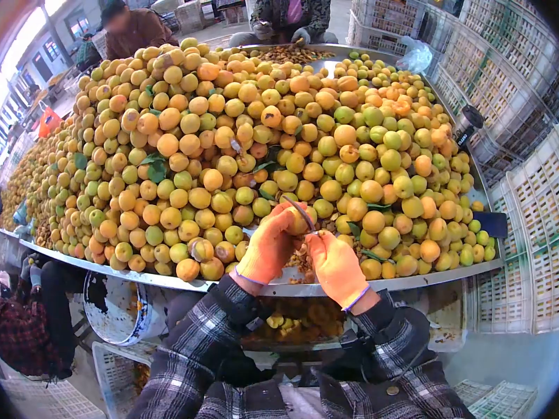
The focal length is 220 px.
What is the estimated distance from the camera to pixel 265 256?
32.3cm

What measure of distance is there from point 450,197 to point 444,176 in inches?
2.29

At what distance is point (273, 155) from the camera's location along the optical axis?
52.2cm

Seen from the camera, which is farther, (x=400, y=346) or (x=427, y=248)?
(x=427, y=248)

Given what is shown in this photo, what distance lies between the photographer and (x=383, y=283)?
39.6 cm

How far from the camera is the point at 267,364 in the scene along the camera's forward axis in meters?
0.65

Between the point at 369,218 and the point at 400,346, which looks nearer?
the point at 400,346

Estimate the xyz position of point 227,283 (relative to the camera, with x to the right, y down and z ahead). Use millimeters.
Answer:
(-85, 122, 332)

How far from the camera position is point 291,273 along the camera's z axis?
460 mm

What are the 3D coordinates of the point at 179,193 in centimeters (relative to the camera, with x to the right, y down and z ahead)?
(-21.3, -3.4, 42.5)

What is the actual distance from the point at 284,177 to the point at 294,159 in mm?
48

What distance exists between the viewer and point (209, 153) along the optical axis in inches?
20.27

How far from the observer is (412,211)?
15.91 inches

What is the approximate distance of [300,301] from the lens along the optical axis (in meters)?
0.57

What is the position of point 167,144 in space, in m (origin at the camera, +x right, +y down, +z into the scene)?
(-0.239, -0.139, 0.399)

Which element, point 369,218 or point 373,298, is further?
point 369,218

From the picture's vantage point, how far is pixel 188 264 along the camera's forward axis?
391 millimetres

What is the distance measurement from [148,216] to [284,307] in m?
0.44

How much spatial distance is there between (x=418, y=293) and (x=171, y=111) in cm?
98.2

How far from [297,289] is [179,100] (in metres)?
0.49

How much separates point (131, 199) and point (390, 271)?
595 millimetres
